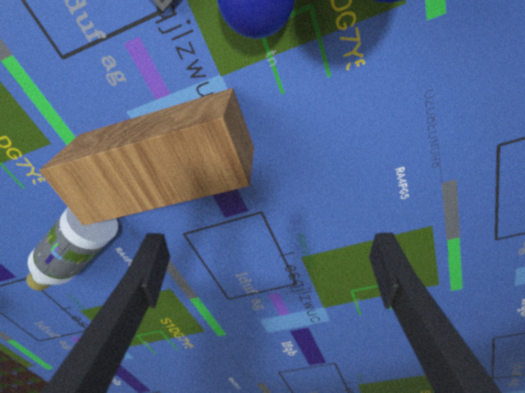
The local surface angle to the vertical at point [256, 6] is 81 deg.
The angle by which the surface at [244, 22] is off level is 37 deg.
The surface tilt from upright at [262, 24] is 53 deg.
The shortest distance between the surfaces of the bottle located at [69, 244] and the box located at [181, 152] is 35mm.
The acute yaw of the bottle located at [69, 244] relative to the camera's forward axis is 42 deg.
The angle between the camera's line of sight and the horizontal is 54 deg.
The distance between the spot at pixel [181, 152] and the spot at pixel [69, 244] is 188mm.
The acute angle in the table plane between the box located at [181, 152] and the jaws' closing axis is 16 deg.
